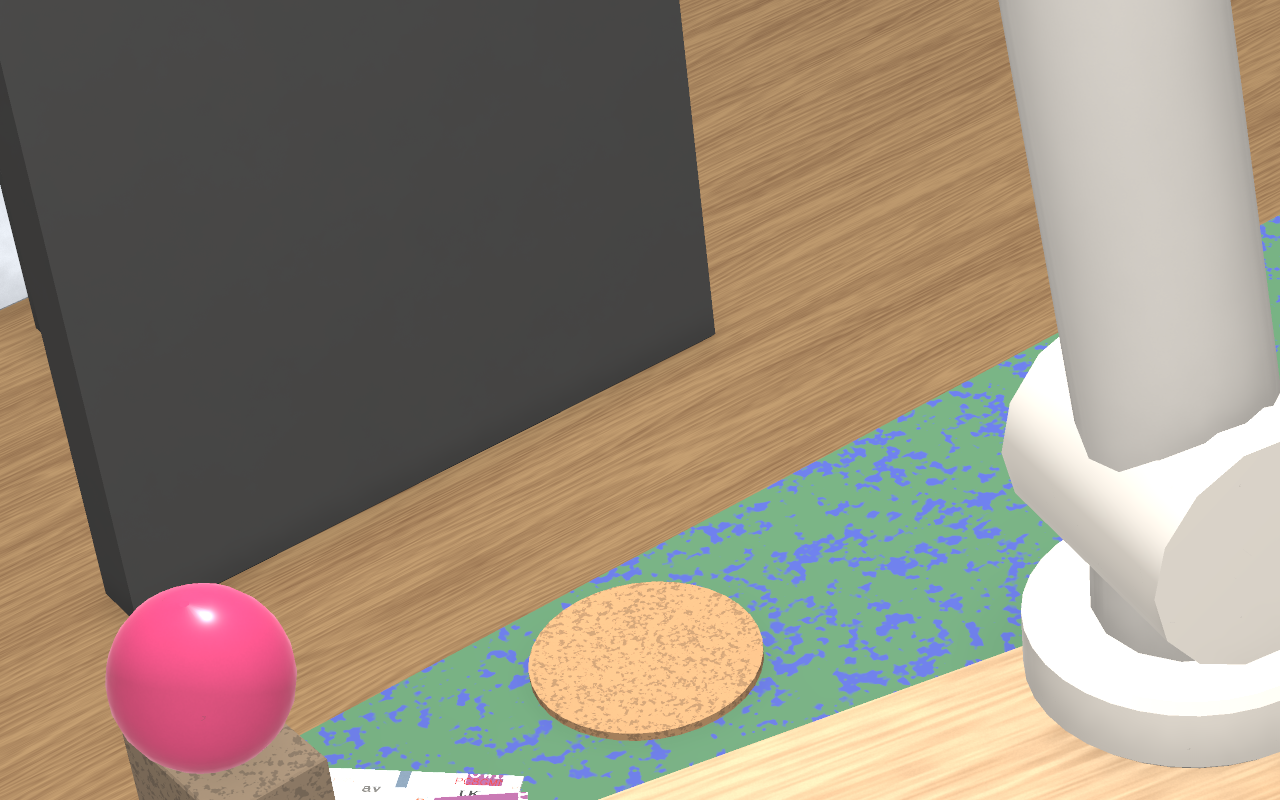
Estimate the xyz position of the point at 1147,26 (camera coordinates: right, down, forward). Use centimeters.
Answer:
(17.6, -13.0, 116.0)

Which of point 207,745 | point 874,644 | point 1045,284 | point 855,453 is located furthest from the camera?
point 1045,284

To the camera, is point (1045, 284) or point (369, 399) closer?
point (369, 399)

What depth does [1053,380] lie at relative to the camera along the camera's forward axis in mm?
1338

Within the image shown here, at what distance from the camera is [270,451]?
2.897 meters

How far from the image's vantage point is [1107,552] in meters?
1.305

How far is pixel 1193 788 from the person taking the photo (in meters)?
1.332

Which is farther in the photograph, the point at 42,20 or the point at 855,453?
the point at 42,20

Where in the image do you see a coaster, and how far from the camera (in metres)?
[646, 661], 1.425 metres

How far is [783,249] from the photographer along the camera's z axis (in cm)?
327.8

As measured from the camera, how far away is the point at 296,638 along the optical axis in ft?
9.376

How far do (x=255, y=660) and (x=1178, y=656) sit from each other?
39.8 cm

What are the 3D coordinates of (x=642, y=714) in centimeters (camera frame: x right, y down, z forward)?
(0.1, 13.2, 139.8)

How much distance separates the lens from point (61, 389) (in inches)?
109.81

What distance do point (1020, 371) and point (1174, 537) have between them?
1.045 feet

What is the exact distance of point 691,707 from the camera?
1398 mm

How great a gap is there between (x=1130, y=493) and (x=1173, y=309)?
3.46 inches

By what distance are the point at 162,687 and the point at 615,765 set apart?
28.7cm
